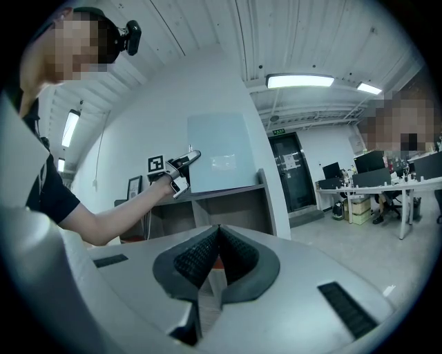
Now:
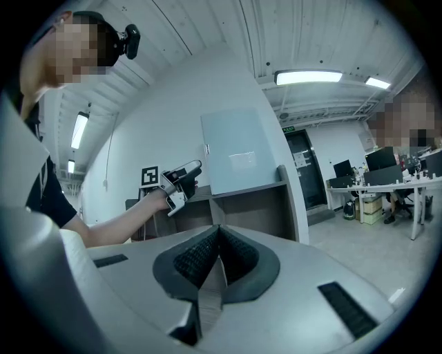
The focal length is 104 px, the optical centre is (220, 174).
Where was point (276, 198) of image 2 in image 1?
[258, 200]
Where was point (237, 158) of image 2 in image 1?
[219, 161]
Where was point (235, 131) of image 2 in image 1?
[218, 134]
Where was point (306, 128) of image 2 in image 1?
[297, 130]
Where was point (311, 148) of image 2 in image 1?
[301, 151]
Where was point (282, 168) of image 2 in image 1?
[261, 171]
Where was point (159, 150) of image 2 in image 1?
[147, 151]
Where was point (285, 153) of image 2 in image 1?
[268, 157]
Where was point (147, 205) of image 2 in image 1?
[132, 205]
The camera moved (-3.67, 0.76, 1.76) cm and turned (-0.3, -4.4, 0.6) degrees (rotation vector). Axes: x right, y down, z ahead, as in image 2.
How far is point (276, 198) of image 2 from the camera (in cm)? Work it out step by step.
In image 1: (258, 200)
Lens distortion: small
Without the rotation = (258, 200) rotated by (0.3, 4.4, -0.6) degrees = (268, 200)
Parallax in x = 268 - 276 = -8 px, too small to triangulate
Estimated depth: about 40.5 cm
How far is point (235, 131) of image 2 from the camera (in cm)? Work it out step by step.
In image 1: (218, 134)
Lens distortion: small
Without the rotation = (218, 134) rotated by (0.3, 4.4, -0.6) degrees = (226, 133)
Parallax in x = 226 - 235 = -9 px, too small to triangulate
Estimated depth: about 37.5 cm
